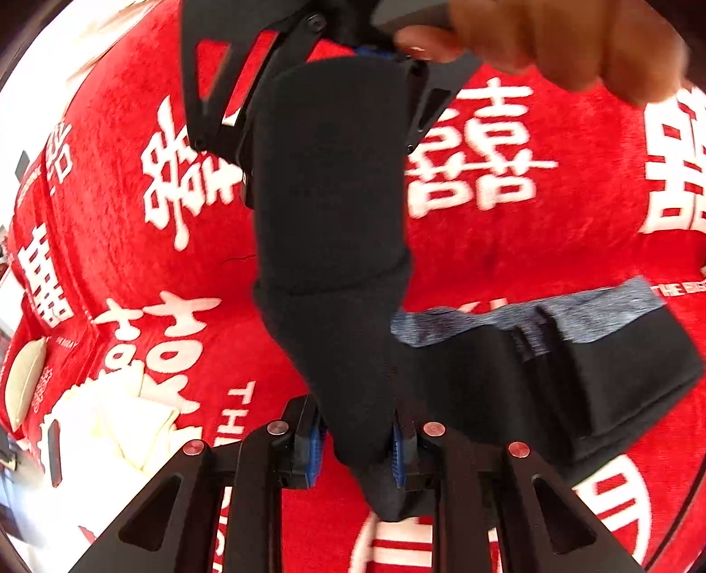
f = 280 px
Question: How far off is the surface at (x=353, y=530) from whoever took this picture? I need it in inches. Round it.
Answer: 7in or so.

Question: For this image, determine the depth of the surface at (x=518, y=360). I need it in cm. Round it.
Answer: I'd estimate 23cm.

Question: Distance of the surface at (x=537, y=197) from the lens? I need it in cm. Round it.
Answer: 27cm or so.

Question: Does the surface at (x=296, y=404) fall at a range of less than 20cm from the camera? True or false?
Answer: True.

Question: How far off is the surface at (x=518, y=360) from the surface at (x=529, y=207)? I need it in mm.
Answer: approx 183mm

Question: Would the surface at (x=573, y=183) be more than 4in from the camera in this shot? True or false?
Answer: True.

